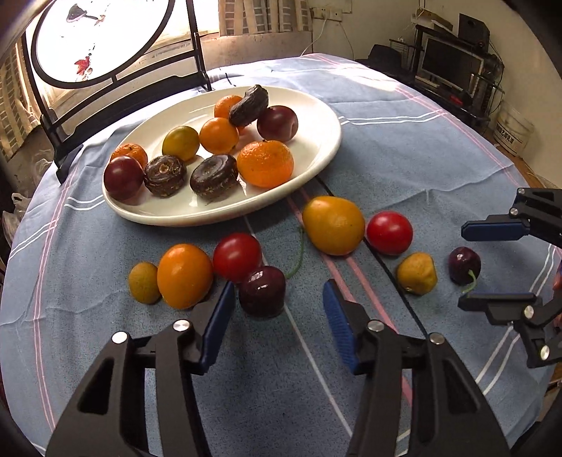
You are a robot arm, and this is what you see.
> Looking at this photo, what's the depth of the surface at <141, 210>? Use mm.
157 mm
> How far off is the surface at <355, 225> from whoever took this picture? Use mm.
125 mm
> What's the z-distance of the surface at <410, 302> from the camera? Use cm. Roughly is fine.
12 cm
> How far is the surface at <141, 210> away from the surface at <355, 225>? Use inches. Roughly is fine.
7 in
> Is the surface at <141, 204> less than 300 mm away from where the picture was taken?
yes
